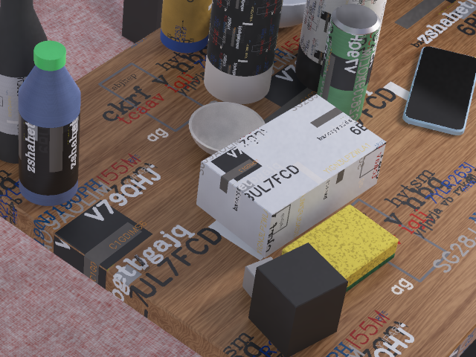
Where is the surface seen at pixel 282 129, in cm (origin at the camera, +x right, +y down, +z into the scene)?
(4.6, -5.1, 141.3)

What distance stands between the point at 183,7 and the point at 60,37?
5.252ft

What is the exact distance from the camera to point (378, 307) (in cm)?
132.6

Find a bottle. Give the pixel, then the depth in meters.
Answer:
(48,129), 1.312 meters

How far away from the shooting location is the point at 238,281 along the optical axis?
133.2 cm

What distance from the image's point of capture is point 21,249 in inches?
102.69

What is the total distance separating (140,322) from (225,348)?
1252 mm

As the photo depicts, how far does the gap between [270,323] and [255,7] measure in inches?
14.26

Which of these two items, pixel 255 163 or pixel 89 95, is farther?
pixel 89 95

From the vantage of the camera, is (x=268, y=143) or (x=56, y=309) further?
(x=56, y=309)

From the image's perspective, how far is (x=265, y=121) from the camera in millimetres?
1515

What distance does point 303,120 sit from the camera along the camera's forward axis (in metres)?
1.43

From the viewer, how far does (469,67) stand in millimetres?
1614

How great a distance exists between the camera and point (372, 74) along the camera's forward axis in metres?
1.60

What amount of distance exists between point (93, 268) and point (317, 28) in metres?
0.38

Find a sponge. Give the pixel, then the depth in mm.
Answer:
[350, 244], 1349 mm

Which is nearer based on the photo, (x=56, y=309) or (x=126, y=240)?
(x=126, y=240)

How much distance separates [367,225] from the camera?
137.1 cm

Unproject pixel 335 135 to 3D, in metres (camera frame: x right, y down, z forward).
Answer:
(0.101, -0.044, 1.414)
